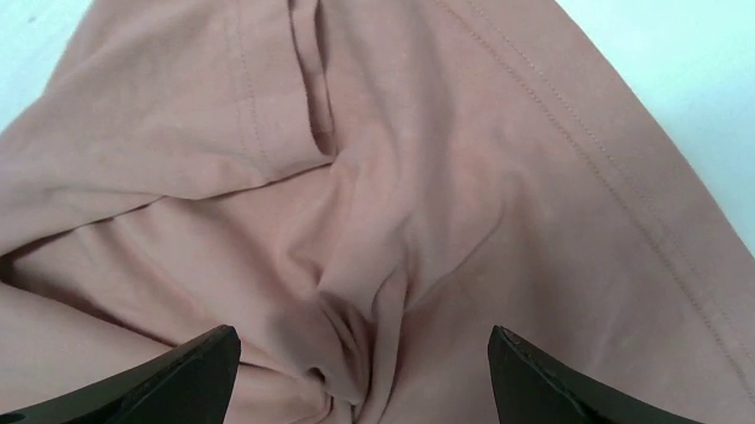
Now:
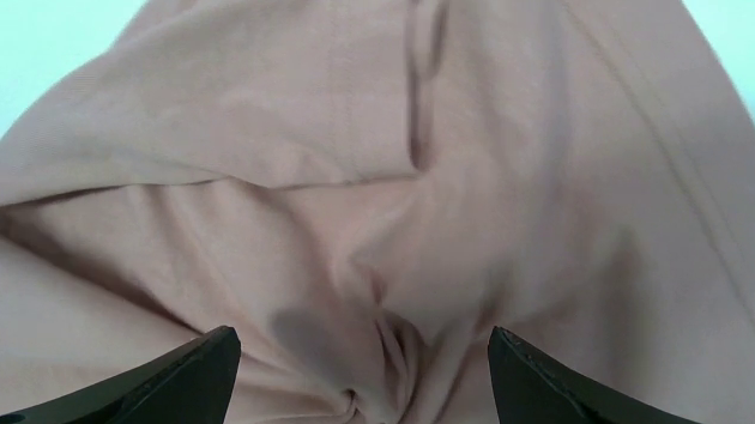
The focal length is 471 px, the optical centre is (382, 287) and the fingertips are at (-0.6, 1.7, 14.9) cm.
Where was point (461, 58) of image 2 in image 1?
[345, 47]
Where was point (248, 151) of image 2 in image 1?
[171, 169]
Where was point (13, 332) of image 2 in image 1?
out of view
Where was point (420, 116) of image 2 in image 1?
[319, 108]
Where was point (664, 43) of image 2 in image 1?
[516, 6]
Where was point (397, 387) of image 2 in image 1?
[356, 369]
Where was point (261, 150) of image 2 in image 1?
[183, 166]
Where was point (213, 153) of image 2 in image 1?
[140, 177]
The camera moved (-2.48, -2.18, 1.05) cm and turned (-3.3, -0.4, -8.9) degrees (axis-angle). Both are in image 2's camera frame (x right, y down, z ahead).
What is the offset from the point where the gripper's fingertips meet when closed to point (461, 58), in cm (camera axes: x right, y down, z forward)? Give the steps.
Match in image 1: (345, 47)
Lens distortion: small
With the camera's turn undone = (345, 47) rotated by (3.3, 0.4, 8.9) degrees = (388, 9)
Shift in x = 388 − 461 = -73 px
Pixels from centre = 388 − 382 = 6 px
Depth = (focal length × move right − pixels from centre × move ahead) ÷ shift = (471 × (-2.48) − 6 × 1.05) ÷ (-73) = (-1168.08 − 6.3) ÷ (-73) = -1174.38 ÷ (-73) = 16.1 cm
Right of the camera = (x − centre x) × depth ÷ focal length = (461 − 382) × 16.1 ÷ 471 = 2.7 cm
Down from the camera = (y − centre y) × depth ÷ focal length = (58 − 287) × 16.1 ÷ 471 = -7.8 cm
From the fingertips = (right, down, depth) − fingertips = (2.7, -7.8, 16.1) − (-0.6, 1.7, 14.9) = (3.3, -9.5, 1.2) cm
If I closed now, would that point be between the fingertips? no
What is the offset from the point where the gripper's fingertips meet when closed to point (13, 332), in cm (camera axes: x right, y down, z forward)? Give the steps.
Match in image 1: out of view, so can't triangulate
Depth ≈ 17.9 cm
Right of the camera ≈ -14.2 cm
Down from the camera ≈ 1.7 cm
From the fingertips = (right, down, depth) − fingertips = (-14.2, 1.7, 17.9) − (-0.6, 1.7, 14.9) = (-13.6, 0.0, 3.0) cm
If I closed now, would that point be between the fingertips? no
